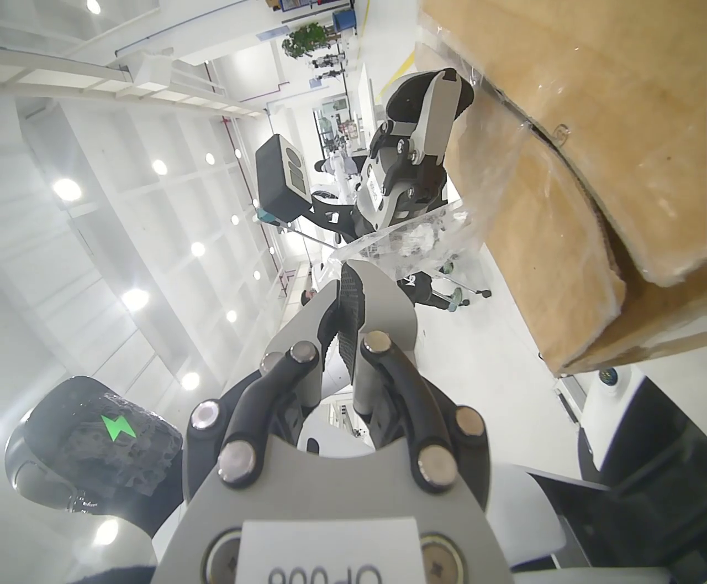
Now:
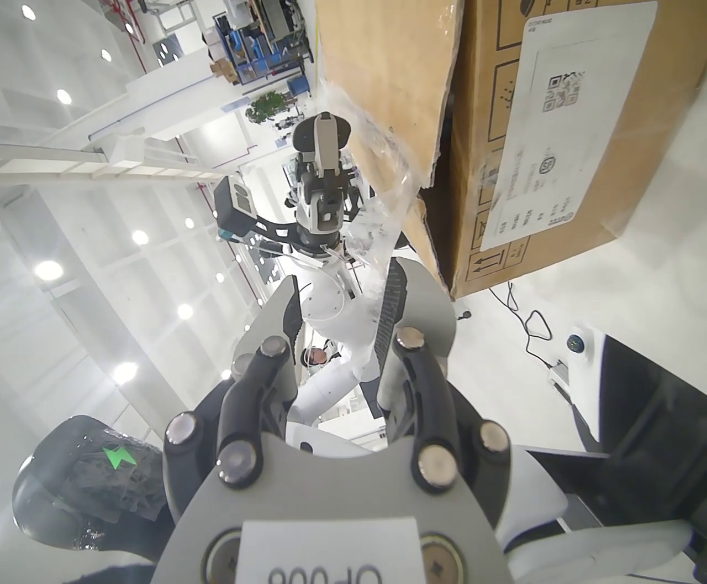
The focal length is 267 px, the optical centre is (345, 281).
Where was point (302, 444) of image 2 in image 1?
[309, 442]
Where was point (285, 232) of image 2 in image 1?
[335, 217]
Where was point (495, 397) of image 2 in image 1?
[491, 388]
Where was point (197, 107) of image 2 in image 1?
[231, 31]
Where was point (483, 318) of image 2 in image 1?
[498, 311]
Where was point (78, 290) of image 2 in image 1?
[95, 212]
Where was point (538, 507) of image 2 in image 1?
[538, 541]
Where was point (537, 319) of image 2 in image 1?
hidden
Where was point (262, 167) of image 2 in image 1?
[291, 108]
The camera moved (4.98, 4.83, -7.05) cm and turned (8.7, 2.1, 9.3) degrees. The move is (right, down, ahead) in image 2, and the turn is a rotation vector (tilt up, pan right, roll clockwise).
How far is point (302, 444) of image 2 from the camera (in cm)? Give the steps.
Match in image 1: (309, 442)
Lens distortion: small
Without the rotation = (309, 442) rotated by (-8.7, -2.1, -9.3) degrees = (328, 509)
Parallax in y = 509 − 444 = 65 px
Pixels from centre = 509 − 281 = 228 px
Depth = (focal length × move down − pixels from centre × move ahead) ÷ parallax = (267 × 4.83 − 228 × (-7.05)) ÷ 65 = (1289.61 − (-1607.4)) ÷ 65 = 2897.01 ÷ 65 = 44.6 cm
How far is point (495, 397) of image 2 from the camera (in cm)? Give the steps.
Match in image 1: (491, 388)
Lens distortion: small
Without the rotation = (491, 388) rotated by (-8.7, -2.1, -9.3) degrees = (507, 409)
Parallax in x = 507 − 495 = 12 px
Pixels from centre = 507 − 345 = 162 px
Depth = (focal length × move right − pixels from centre × move ahead) ÷ parallax = (267 × 4.98 − 162 × (-7.05)) ÷ 12 = (1329.66 − (-1142.1)) ÷ 12 = 2471.76 ÷ 12 = 206.0 cm
